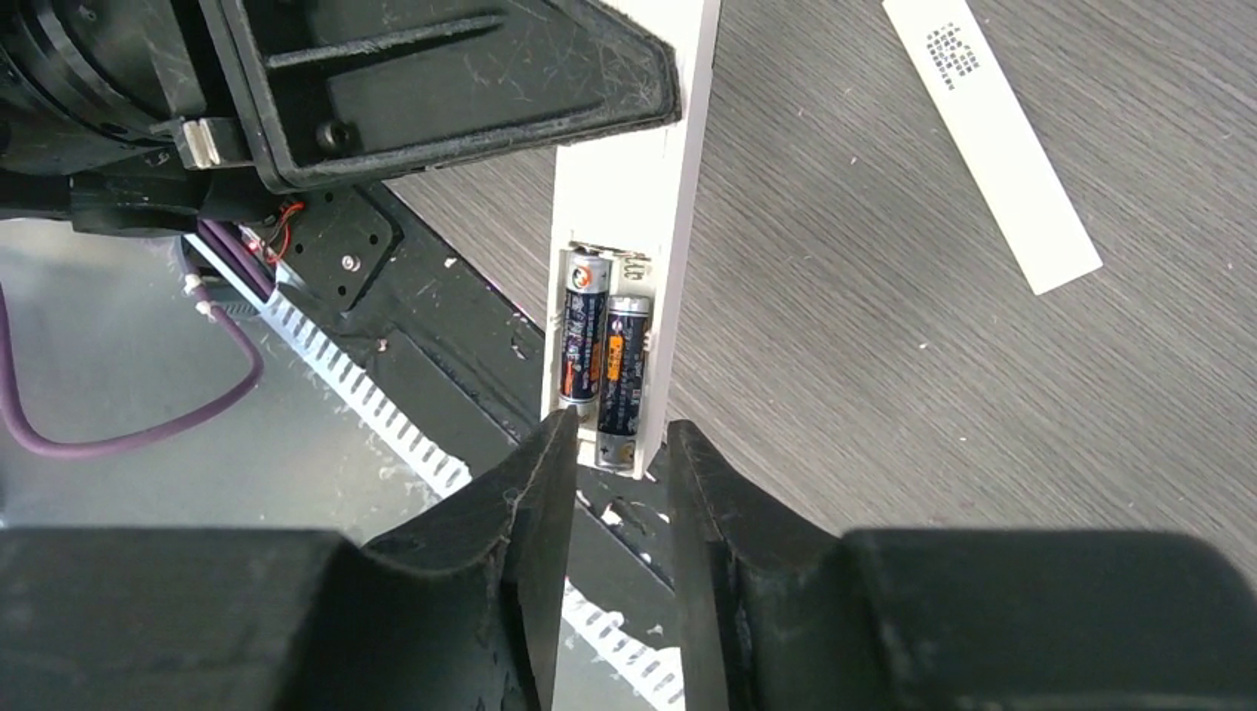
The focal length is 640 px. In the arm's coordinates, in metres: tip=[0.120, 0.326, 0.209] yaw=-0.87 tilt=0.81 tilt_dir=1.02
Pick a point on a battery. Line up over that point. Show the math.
Battery: at (630, 307)
Going straight down, the gripper lands at: (632, 421)
Offset right in the image ≈ 0.002 m
Offset up in the image ≈ 0.029 m
Image right, in the arm's axes = (cos(yaw), sin(yaw)) = (cos(-0.87), sin(-0.87)) = (0.645, -0.764)
Image up, in the arm's axes = (-sin(yaw), cos(yaw)) = (0.764, 0.645)
Move = offset right · image right + offset up · image up = 0.002 · (0.645, -0.764) + 0.029 · (0.764, 0.645) = (0.023, 0.017) m
New position = tip + move = (0.120, 0.326) + (0.023, 0.017) = (0.143, 0.343) m
Length of the move = √(0.023² + 0.017²) = 0.029 m
Lined up already (within 0.02 m)? 0.029 ≥ 0.02, so no
